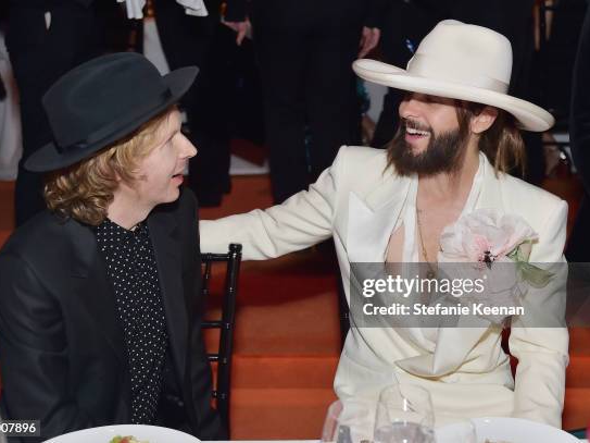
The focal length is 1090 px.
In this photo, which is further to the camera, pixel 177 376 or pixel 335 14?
pixel 335 14

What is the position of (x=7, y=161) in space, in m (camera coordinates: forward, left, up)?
(6.37, 1.68, 0.35)

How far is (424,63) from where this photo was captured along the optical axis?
287 cm

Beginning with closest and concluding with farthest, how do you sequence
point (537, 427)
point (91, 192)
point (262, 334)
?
point (537, 427) → point (91, 192) → point (262, 334)

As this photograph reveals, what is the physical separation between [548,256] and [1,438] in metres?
1.48

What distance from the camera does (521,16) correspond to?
4395 millimetres

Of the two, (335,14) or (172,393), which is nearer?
(172,393)

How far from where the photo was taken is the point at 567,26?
18.3ft

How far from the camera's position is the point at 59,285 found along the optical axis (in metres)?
2.44

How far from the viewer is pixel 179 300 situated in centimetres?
266

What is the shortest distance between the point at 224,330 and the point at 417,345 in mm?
495

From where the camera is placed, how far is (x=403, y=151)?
9.42 ft

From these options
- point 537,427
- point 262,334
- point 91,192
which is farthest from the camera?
point 262,334

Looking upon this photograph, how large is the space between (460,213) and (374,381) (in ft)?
1.62

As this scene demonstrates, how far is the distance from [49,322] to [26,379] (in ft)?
0.44

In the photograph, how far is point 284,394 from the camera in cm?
406

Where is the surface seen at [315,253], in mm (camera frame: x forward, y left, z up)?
(5004, -94, -144)

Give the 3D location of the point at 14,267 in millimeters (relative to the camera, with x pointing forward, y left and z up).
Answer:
(2400, 615, -100)

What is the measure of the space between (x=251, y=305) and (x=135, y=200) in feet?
6.54

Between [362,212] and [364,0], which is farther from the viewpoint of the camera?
[364,0]

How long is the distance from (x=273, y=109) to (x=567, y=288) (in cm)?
144

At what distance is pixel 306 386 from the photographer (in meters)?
4.08

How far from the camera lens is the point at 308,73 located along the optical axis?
4.58 m
